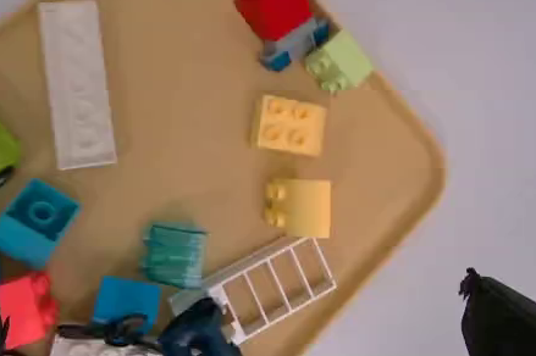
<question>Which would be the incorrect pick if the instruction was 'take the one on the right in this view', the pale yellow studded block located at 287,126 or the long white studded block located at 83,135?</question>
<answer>the long white studded block</answer>
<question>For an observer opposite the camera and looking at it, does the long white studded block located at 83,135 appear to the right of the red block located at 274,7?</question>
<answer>yes</answer>
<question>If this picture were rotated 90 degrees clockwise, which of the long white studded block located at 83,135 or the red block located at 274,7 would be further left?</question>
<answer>the long white studded block</answer>
